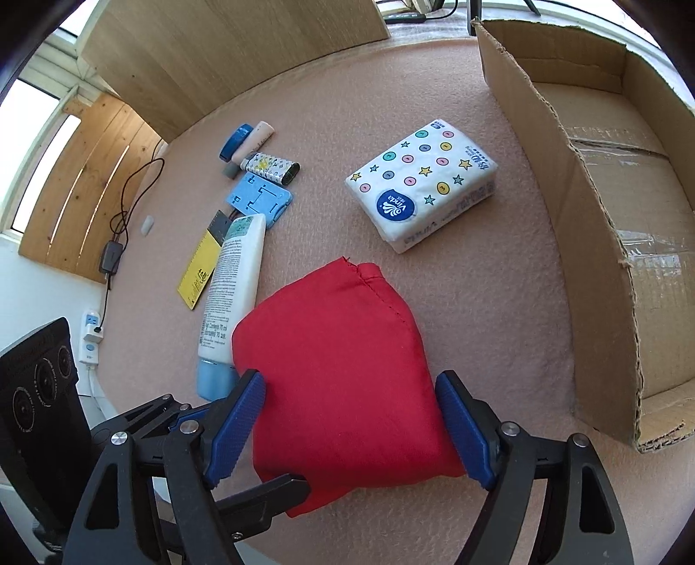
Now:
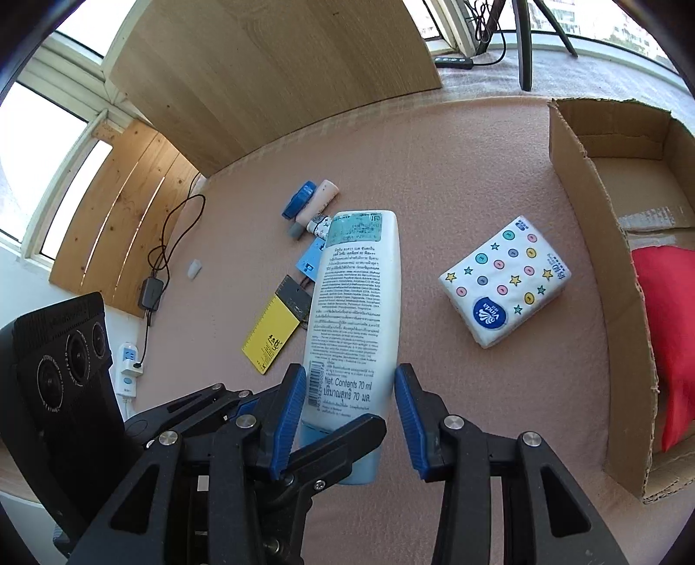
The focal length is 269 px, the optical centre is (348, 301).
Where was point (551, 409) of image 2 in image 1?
[490, 327]
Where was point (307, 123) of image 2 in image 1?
[260, 80]
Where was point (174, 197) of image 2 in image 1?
[137, 165]
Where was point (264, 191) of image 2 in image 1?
[213, 144]
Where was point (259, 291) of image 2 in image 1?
[196, 232]
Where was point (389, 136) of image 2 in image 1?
[328, 80]
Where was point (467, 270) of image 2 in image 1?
[373, 168]
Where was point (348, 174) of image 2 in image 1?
[285, 117]
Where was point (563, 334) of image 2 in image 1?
[498, 238]
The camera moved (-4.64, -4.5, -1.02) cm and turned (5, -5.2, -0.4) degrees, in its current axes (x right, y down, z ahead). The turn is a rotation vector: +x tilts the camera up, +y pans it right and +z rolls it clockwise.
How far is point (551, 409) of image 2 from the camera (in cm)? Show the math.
Match in image 1: (490, 327)
Lens distortion: too large to triangulate
Depth by eye ≈ 12.5 cm
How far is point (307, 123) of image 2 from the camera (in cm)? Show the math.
Match in image 1: (260, 80)
Lens distortion: too large to triangulate
Depth by eye ≈ 36.6 cm
